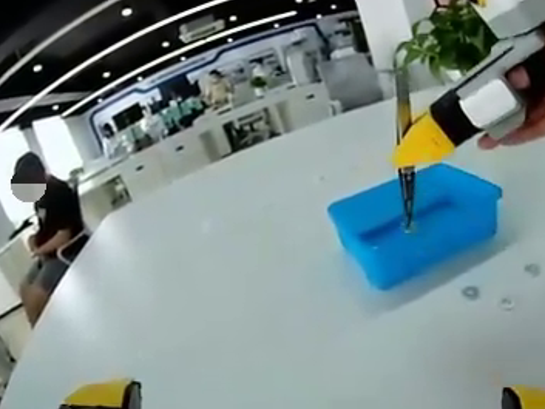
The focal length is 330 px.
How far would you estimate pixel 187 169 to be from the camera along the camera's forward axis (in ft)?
8.413

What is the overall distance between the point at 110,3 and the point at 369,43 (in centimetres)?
283.7

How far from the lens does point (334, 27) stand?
4.881 metres

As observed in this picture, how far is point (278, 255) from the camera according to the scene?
42.8 cm

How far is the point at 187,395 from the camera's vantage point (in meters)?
0.263

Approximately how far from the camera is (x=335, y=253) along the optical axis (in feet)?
1.254

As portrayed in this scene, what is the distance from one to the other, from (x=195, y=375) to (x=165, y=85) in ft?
17.498

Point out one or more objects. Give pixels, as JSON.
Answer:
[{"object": "container", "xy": [414, 239]}]

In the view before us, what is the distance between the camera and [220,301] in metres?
0.382

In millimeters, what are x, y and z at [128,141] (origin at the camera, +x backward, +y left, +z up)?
(-4675, 2259, 998)

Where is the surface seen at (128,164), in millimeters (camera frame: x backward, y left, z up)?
(-2503, 1196, 342)

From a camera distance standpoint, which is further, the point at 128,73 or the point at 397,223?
the point at 128,73

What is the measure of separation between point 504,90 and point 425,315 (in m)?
0.196

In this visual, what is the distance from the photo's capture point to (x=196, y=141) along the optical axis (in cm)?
251.5

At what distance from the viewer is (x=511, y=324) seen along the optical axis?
0.636 feet

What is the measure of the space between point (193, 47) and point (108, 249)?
499.9cm

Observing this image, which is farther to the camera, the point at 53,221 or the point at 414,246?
the point at 53,221

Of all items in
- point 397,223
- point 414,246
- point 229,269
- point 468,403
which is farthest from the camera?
point 229,269
